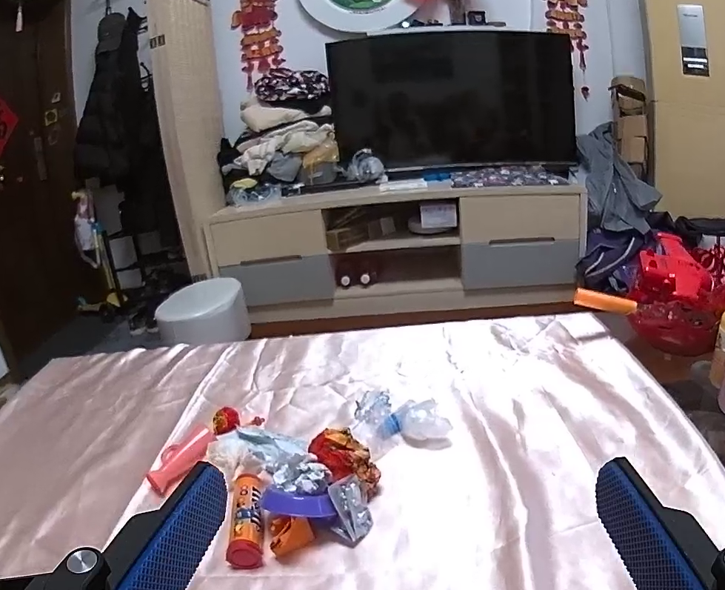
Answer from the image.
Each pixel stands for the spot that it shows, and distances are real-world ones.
[INFO] the point at [468, 589] distance from the point at [55, 316]: 272.6 cm.
[INFO] camera range to the point at [700, 388]: 46.1 cm.
[INFO] the point at [319, 62] camera range: 202.0 cm.
[INFO] which farther the point at [170, 527] or the point at [521, 306]: The point at [521, 306].
[INFO] lens-to-point at [55, 316] distance: 224.6 cm.
[INFO] camera-to-point at [468, 589] distance: 28.4 cm.
